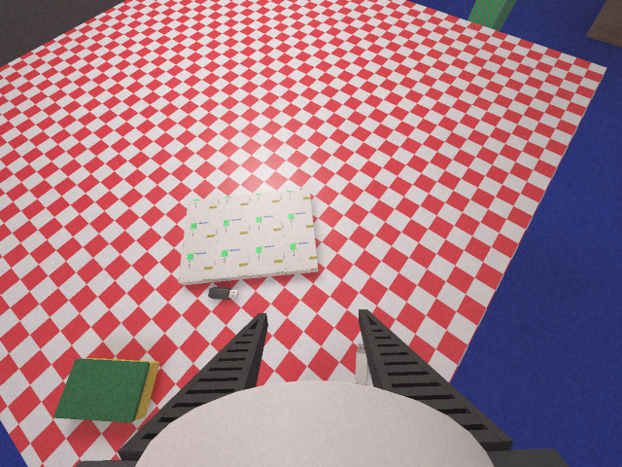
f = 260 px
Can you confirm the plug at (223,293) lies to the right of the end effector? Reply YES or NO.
NO
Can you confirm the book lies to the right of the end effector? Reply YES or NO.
NO
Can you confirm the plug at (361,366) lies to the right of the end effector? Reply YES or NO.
YES
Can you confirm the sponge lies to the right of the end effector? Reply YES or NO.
NO
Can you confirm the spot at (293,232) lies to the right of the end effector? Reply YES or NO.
NO
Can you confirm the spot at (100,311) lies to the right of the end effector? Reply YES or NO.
NO
